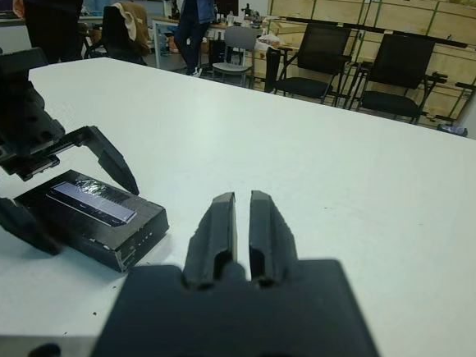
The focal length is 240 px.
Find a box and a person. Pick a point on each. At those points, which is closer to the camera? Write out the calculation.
Box: pixel (127, 235), depth ≈ 18.3 cm
Person: pixel (196, 21), depth ≈ 311.4 cm
Compare the depths: 18.3 < 311.4
Answer: box
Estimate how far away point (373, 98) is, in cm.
222.1
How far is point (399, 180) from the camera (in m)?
0.344
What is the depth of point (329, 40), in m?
2.371
